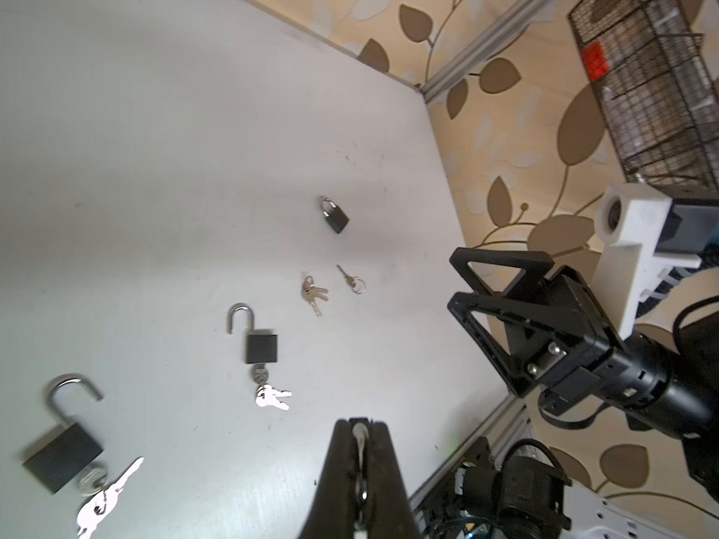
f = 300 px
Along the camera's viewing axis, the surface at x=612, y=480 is 23.6 in out.
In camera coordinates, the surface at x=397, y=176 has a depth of 23.3 in.
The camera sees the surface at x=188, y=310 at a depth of 11.7 in.
